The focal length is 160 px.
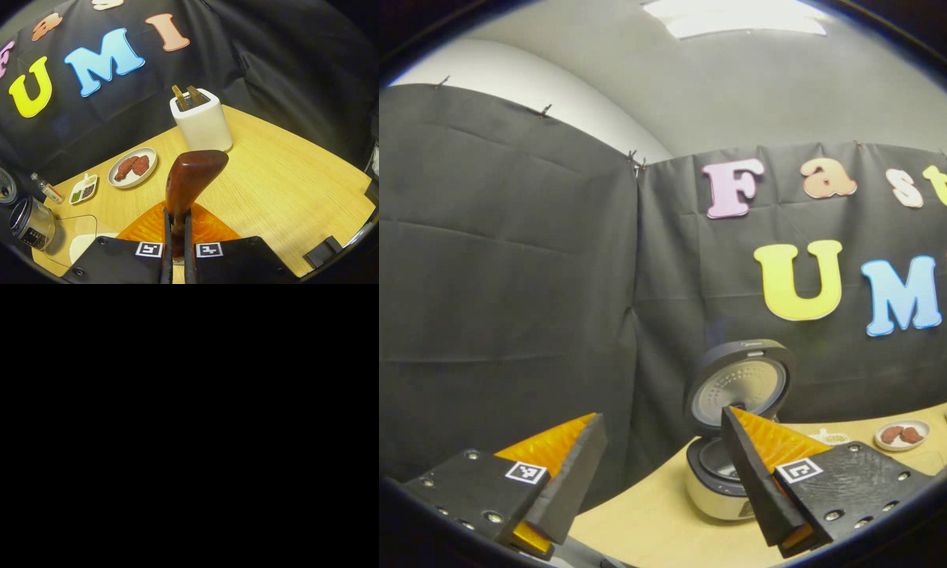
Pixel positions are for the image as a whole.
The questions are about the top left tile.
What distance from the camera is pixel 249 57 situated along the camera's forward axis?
0.687m

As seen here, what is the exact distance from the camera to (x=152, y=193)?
38.8 centimetres

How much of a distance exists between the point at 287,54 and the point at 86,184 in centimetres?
113.2

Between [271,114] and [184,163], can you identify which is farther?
[271,114]

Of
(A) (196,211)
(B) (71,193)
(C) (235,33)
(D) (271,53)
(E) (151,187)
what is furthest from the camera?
(C) (235,33)

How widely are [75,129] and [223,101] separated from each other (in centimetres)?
86.8

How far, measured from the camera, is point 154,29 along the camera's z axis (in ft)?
1.972

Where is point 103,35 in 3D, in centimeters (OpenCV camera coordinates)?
(-44.6, -64.2, 50.7)

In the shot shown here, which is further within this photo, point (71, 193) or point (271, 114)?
point (271, 114)

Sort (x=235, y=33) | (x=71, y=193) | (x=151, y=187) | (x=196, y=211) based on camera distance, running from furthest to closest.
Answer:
1. (x=235, y=33)
2. (x=71, y=193)
3. (x=151, y=187)
4. (x=196, y=211)

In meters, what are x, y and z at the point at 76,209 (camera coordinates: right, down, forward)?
(-0.416, 0.297, 0.398)

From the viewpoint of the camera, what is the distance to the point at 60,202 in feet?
1.463

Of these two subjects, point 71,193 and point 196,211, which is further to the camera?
point 71,193

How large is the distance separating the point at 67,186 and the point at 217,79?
1.086 m

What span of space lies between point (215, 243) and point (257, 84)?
879 mm

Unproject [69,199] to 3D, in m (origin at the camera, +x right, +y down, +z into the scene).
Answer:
(-0.495, 0.283, 0.447)

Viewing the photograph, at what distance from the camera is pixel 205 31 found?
667 millimetres

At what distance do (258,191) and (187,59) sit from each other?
2.614 ft

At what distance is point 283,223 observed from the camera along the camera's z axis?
0.190 m

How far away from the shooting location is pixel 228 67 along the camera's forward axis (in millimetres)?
772

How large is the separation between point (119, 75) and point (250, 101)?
0.746m

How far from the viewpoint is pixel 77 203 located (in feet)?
1.400

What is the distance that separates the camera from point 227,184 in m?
0.327
